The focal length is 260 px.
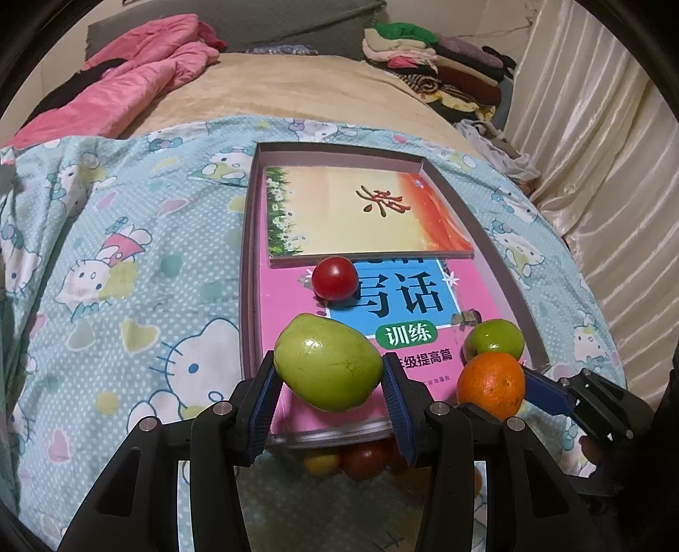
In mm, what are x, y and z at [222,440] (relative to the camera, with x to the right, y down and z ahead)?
(-33, 44, 63)

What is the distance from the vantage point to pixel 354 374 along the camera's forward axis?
0.317ft

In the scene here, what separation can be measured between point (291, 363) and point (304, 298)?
0.096m

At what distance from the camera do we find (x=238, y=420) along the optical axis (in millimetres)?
72

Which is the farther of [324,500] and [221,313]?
[221,313]

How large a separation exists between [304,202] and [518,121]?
1821mm

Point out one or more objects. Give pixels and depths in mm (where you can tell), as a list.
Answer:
- shallow box [248,255]: 180 mm
- large green fruit [328,367]: 94 mm
- red tomato [334,278]: 175 mm
- curtain [603,170]
- pink quilt [127,98]
- light blue cartoon-print sheet [127,272]: 167 mm

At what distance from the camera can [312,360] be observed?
9.4 centimetres

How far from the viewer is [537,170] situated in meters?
1.005

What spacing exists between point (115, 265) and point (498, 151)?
1.497m

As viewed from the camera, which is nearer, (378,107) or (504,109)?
(378,107)

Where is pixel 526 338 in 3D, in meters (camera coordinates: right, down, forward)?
(0.168, 0.042, 0.182)

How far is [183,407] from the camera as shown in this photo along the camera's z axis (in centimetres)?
12.6

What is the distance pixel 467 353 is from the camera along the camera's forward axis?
0.168 metres

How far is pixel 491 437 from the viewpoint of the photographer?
0.063 m

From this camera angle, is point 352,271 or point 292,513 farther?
point 352,271

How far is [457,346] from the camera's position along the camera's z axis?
7.33 inches

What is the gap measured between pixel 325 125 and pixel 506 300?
35.8 centimetres
